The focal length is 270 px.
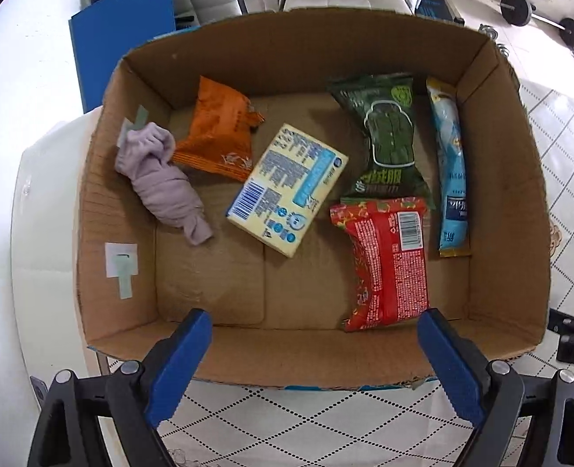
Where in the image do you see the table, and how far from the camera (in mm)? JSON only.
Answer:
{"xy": [311, 423], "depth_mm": 233}

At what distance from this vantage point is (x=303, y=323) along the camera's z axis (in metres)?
0.24

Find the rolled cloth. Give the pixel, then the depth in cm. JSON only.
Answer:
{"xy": [162, 181], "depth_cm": 21.0}

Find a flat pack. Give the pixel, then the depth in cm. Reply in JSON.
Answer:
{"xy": [287, 189], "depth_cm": 20.6}

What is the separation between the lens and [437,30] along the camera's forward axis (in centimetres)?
14.6

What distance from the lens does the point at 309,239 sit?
0.25 metres

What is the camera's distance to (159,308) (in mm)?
258

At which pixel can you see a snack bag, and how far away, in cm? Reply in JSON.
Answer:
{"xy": [219, 132], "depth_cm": 20.9}

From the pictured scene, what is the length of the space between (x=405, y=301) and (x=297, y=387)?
0.12 metres

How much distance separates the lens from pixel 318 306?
238 millimetres

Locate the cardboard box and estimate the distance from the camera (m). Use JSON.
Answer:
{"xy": [509, 181], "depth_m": 0.155}

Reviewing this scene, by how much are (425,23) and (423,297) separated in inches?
8.95

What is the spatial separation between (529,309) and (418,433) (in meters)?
0.20

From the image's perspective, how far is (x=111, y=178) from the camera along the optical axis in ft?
0.65

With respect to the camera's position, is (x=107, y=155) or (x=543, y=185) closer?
(x=543, y=185)

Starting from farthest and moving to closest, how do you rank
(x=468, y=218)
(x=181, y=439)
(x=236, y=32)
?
(x=181, y=439), (x=468, y=218), (x=236, y=32)

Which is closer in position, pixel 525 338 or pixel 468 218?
pixel 525 338

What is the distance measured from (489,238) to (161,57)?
0.34 meters

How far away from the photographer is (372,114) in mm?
194

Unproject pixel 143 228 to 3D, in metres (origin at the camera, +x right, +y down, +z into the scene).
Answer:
(-0.147, -0.005, 0.245)

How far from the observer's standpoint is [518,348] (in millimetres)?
113

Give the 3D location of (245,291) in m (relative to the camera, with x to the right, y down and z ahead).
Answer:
(-0.040, 0.054, 0.247)
